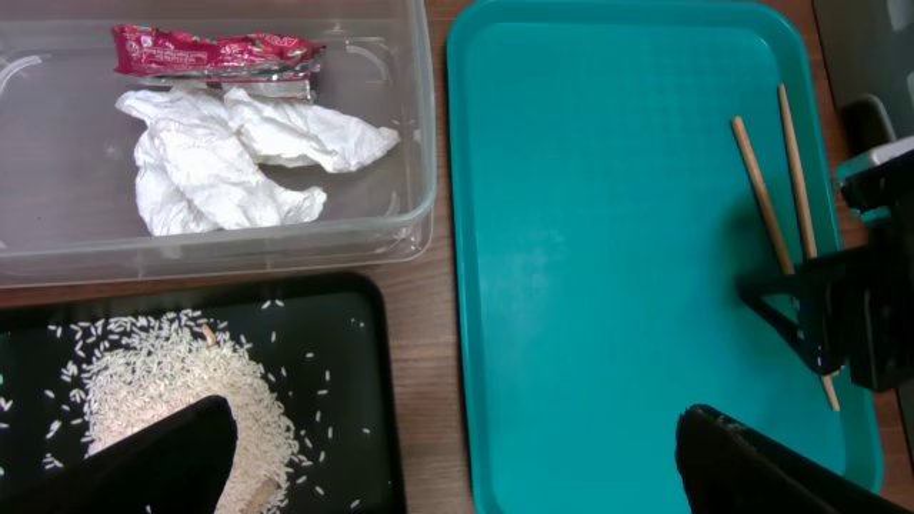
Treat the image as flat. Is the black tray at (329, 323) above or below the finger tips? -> In the image, the black tray at (329, 323) is above the finger tips.
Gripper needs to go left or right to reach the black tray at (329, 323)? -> Left for the black tray at (329, 323).
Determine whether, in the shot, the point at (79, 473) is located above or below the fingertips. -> In the shot, the point at (79, 473) is below the fingertips.
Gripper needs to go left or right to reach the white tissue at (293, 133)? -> Left for the white tissue at (293, 133).
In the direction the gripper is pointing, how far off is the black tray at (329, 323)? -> I'd say 199 millimeters.
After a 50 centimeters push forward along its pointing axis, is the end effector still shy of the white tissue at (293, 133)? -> Nope
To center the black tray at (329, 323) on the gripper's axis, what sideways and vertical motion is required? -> It's 90 millimeters left and 111 millimeters down.
